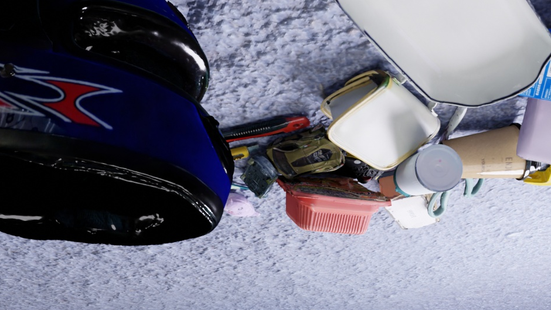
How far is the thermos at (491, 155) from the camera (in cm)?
84.9
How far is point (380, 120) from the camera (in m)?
0.725
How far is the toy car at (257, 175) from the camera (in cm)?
89.9
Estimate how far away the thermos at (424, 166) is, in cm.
84.3
